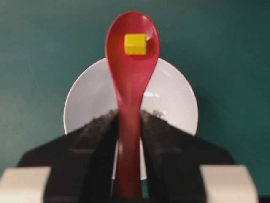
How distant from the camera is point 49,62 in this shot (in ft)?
1.336

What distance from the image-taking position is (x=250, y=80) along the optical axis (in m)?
0.386

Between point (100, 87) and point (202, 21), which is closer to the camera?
point (100, 87)

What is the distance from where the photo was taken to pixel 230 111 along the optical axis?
371 mm

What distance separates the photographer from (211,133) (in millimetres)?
362

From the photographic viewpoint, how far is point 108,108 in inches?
14.13

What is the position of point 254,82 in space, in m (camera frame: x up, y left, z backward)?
(0.033, -0.171, -0.384)

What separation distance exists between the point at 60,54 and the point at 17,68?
6.7cm

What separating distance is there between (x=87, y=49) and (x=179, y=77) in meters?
0.161

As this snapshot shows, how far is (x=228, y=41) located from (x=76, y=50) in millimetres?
227

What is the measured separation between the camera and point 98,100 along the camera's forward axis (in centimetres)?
35.2

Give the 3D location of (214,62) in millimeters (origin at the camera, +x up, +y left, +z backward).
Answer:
(62, -118, -397)

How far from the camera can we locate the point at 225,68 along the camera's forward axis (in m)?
0.393

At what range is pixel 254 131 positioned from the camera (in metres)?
0.361

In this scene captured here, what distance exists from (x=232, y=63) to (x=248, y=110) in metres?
0.073

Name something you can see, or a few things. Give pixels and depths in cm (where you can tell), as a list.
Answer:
- block (136,43)
- spoon (130,80)
- bowl (173,101): 34.4 cm

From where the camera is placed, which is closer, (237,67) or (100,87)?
(100,87)

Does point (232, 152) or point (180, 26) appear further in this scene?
point (180, 26)
